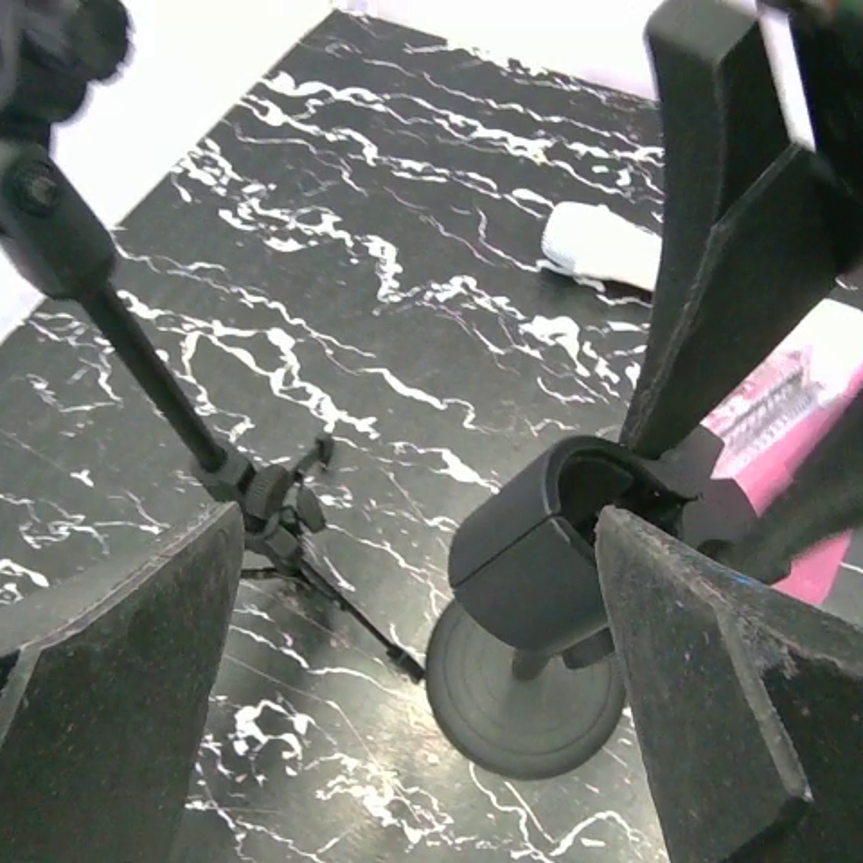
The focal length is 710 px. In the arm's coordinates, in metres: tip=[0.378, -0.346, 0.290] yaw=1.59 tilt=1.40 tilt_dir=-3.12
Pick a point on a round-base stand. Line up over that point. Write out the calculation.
Round-base stand: at (525, 718)
Going straight down, the gripper lands at: (446, 716)
Error right in the picture ~ 0.043 m
Error up in the picture ~ -0.001 m
Picture right, in the arm's axes = (cos(yaw), sin(yaw)) = (cos(1.59), sin(1.59)) = (-0.019, 1.000)
Picture up, in the arm's axes = (-sin(yaw), cos(yaw)) = (-1.000, -0.019)
Move = error right * picture right + error up * picture up = 0.043 * (-0.019, 1.000) + (-0.001) * (-1.000, -0.019) = (0.000, 0.043) m
Target = tip + move = (0.378, -0.346) + (0.000, 0.043) = (0.378, -0.303) m
Length of the move = sqrt(0.000**2 + 0.043**2) = 0.043 m
Lined up to begin with (within 0.02 m)? 0.043 >= 0.02, so no
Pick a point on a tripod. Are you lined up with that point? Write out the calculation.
Tripod: at (22, 62)
Going straight down, the gripper lands at: (446, 716)
Error right in the picture ~ -0.072 m
Error up in the picture ~ 0.067 m
Picture right, in the arm's axes = (cos(yaw), sin(yaw)) = (cos(1.59), sin(1.59)) = (-0.019, 1.000)
Picture up, in the arm's axes = (-sin(yaw), cos(yaw)) = (-1.000, -0.019)
Move = error right * picture right + error up * picture up = -0.072 * (-0.019, 1.000) + 0.067 * (-1.000, -0.019) = (-0.066, -0.073) m
Target = tip + move = (0.378, -0.346) + (-0.066, -0.073) = (0.312, -0.419) m
Length of the move = sqrt((-0.066)**2 + (-0.073)**2) = 0.098 m
Lined up (within 0.02 m)? 0.098 >= 0.02, so no
